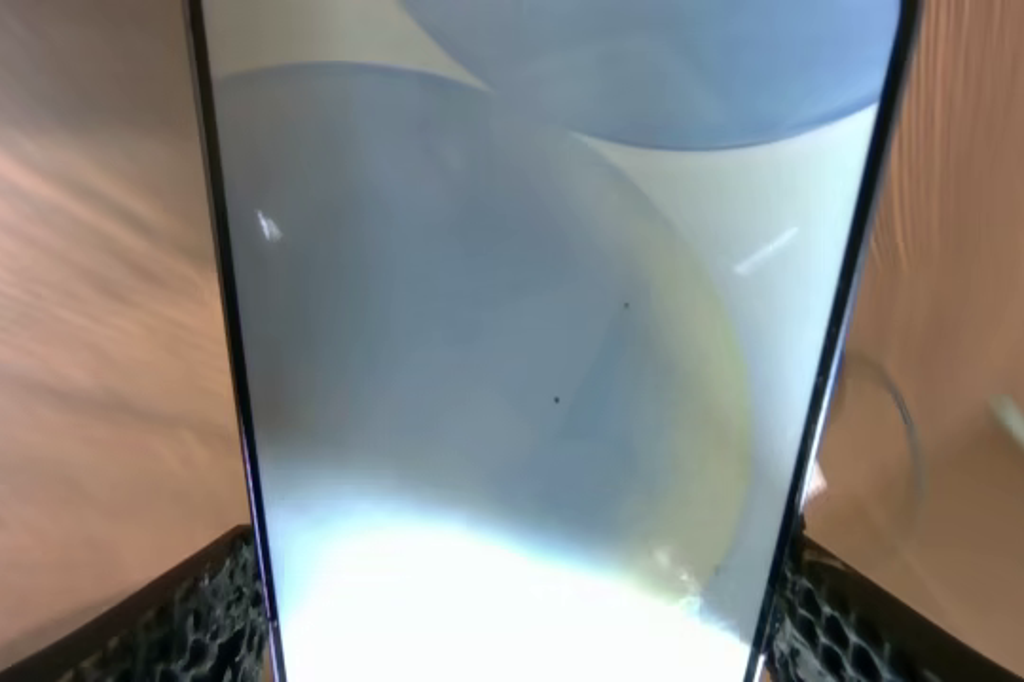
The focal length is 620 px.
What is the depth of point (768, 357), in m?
0.073
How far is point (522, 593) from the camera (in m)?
0.087
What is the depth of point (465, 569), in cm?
8.6
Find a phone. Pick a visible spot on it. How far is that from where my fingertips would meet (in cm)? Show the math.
Where the fingertips would meet: at (523, 560), depth ~ 9.5 cm
Phone: at (541, 186), depth ~ 6.7 cm
Ahead = object depth - fingertip depth = 6.7 - 9.5 = -2.8 cm
Right of the fingertips ~ 0.2 cm
Down from the fingertips ~ -5.1 cm
Total distance = sqrt(ahead**2 + right**2 + down**2) = sqrt((-2.8)**2 + 0.2**2 + (-5.1)**2) = 5.8 cm
